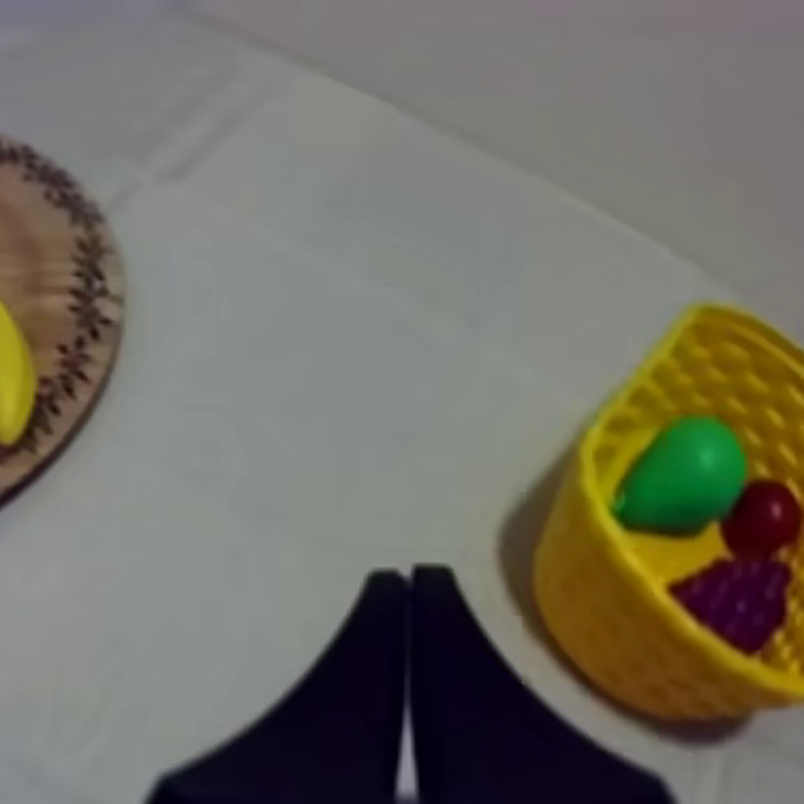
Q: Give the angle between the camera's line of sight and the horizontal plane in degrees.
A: 51
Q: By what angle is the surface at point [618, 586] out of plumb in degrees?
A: 8
